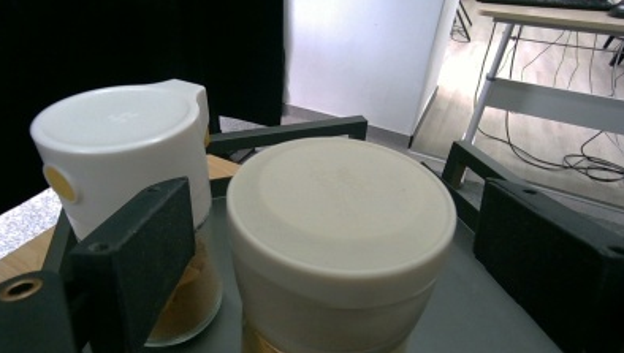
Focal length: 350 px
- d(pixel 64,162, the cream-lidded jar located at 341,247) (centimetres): 8.5
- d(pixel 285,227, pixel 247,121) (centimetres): 142.4
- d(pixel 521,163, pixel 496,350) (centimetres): 189.2
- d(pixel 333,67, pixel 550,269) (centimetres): 183.9
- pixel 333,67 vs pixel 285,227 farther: pixel 333,67
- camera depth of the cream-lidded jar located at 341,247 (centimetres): 5.7
